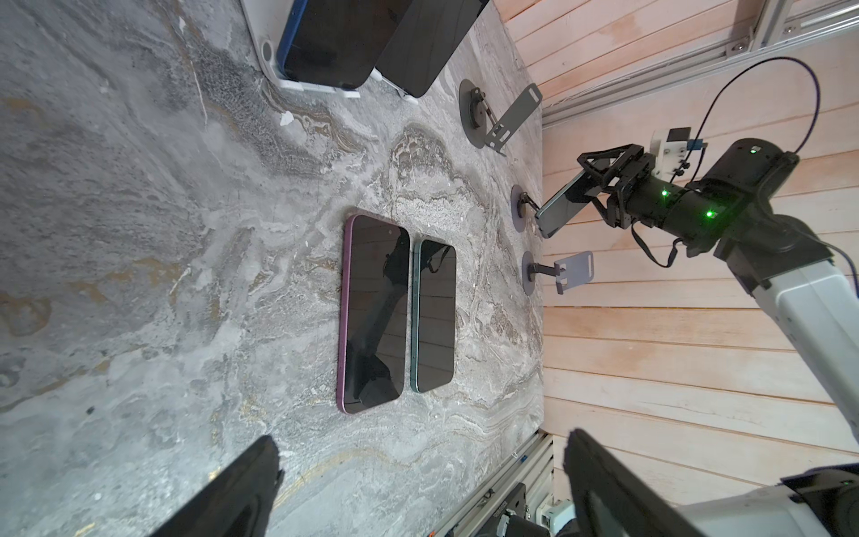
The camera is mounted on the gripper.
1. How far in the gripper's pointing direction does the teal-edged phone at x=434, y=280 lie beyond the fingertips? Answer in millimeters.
Approx. 224 mm.
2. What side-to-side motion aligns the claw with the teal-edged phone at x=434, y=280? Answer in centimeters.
Right by 1.7 cm.
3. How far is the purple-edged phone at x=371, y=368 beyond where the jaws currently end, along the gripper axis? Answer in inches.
Approx. 5.1 in.
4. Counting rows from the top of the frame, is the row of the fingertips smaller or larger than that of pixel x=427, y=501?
Smaller.
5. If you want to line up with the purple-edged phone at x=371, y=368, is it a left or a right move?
Left.
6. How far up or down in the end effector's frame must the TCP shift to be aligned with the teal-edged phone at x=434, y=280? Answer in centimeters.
Down by 6.0 cm.
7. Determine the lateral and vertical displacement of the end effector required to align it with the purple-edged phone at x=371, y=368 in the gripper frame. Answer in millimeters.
Left by 38 mm and down by 85 mm.
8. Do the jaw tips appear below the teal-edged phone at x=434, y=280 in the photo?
Yes.
